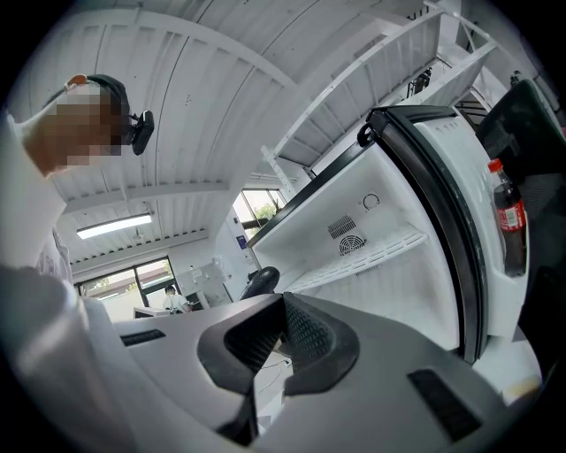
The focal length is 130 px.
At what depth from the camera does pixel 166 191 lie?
5.227 ft

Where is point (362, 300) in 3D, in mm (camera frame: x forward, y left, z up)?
(388, -271, -251)

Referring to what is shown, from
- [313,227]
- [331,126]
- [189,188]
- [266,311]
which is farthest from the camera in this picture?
[189,188]

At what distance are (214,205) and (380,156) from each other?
323.7 centimetres

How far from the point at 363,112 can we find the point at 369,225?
125.6 centimetres

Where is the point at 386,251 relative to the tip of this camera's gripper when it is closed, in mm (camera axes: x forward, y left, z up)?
(91, -188, 10)

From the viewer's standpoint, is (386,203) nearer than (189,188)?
Yes

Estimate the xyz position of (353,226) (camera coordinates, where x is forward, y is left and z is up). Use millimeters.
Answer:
(391, -220, 1)

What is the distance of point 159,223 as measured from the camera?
2.199 meters

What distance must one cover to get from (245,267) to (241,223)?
5.201ft

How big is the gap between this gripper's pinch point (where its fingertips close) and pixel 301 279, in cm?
32.3

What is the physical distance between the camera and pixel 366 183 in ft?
0.974

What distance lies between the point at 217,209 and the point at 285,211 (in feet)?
10.214

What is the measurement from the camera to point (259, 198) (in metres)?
5.613

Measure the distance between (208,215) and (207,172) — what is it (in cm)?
138.9

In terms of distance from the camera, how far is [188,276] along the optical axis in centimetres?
250.9

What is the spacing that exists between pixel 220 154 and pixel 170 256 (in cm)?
284.8

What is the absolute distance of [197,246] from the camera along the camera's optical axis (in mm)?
3296

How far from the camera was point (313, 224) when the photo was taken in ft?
1.470

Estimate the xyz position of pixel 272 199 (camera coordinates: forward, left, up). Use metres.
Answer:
(5.934, 0.462, 1.249)

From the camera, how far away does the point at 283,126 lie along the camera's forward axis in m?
1.584

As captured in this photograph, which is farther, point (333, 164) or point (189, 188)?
point (189, 188)

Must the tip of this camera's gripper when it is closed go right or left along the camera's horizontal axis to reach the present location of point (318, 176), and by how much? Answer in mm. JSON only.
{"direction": "right", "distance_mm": 70}

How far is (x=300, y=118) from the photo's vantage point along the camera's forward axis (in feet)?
2.424

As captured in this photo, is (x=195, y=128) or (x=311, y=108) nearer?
(x=311, y=108)

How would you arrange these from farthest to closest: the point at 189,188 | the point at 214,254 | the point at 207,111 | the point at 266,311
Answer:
the point at 214,254 > the point at 189,188 > the point at 207,111 > the point at 266,311

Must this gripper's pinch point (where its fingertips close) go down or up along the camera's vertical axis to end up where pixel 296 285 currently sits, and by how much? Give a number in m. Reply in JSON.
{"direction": "down", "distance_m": 0.107}
